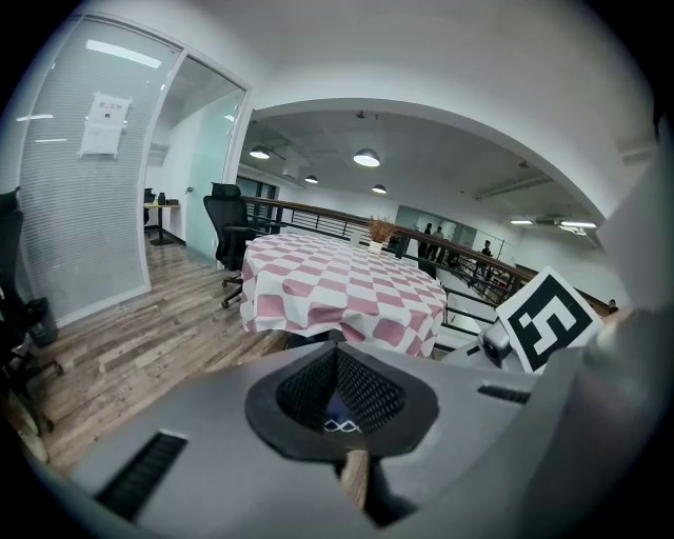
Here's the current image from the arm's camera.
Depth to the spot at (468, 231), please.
about 5.01m
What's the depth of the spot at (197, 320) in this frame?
about 1.00m
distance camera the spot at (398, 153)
about 3.71m
